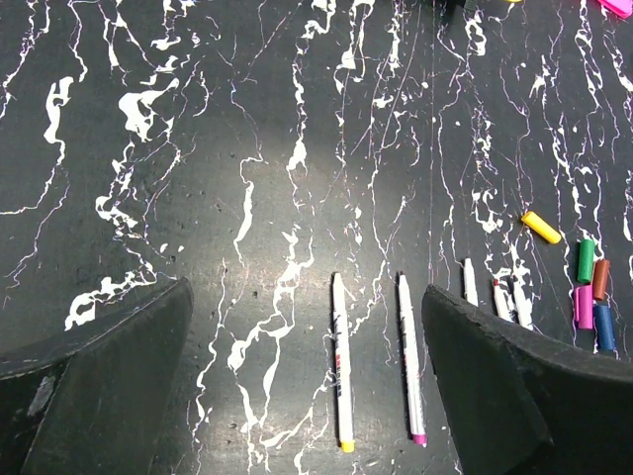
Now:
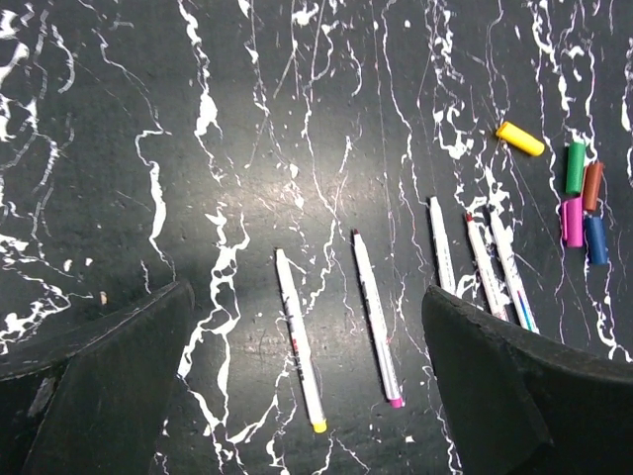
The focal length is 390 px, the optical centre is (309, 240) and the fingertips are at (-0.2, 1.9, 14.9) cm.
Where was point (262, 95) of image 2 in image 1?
[342, 151]
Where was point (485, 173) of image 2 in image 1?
[510, 249]
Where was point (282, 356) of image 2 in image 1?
[324, 370]
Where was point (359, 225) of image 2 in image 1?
[404, 269]
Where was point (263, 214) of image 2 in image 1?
[328, 242]
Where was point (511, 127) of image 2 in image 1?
[534, 216]
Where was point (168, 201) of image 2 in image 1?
[255, 214]
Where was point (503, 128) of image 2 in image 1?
[527, 215]
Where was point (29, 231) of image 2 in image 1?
[141, 213]
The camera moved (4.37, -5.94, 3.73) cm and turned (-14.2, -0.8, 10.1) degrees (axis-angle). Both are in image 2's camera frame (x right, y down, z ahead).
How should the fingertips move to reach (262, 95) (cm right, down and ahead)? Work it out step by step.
Same point in image 1: (342, 151)
Lens distortion: small
With the camera's turn undone = (342, 151) rotated by (14.2, 0.8, -10.1) degrees = (324, 36)
Parallax in x = 324 - 262 = 62 px
Pixels from centre = 324 - 309 = 15 px
Depth = (focal length * move right - pixels from centre * move ahead) / parallax = (390 * 4.37 - 15 * 3.73) / 62 = (1704.3 - 55.95) / 62 = 1648.35 / 62 = 26.6 cm
Right of the camera = (x - centre x) * depth / focal length = (262 - 309) * 26.6 / 390 = -3.2 cm
Down from the camera = (y - centre y) * depth / focal length = (95 - 240) * 26.6 / 390 = -9.9 cm
From the fingertips = (right, down, depth) - fingertips = (-3.2, -9.9, 26.6) - (-0.2, 1.9, 14.9) = (-3.0, -11.8, 11.7) cm
Between the fingers? no
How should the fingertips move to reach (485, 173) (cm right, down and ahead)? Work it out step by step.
Same point in image 1: (510, 249)
Lens distortion: small
With the camera's turn undone = (510, 249) rotated by (14.2, 0.8, -10.1) degrees = (514, 113)
Parallax in y = 113 - 173 = -60 px
Pixels from centre = 113 - 240 = -127 px
Depth = (focal length * move down - pixels from centre * move ahead) / parallax = (390 * (-5.94) - (-127) * 3.73) / (-60) = (-2316.6 - (-473.71)) / (-60) = -1842.89 / (-60) = 30.7 cm
Right of the camera = (x - centre x) * depth / focal length = (485 - 309) * 30.7 / 390 = 13.9 cm
Down from the camera = (y - centre y) * depth / focal length = (173 - 240) * 30.7 / 390 = -5.3 cm
From the fingertips = (right, down, depth) - fingertips = (13.9, -5.3, 30.7) - (-0.2, 1.9, 14.9) = (14.1, -7.2, 15.8) cm
Between the fingers? no
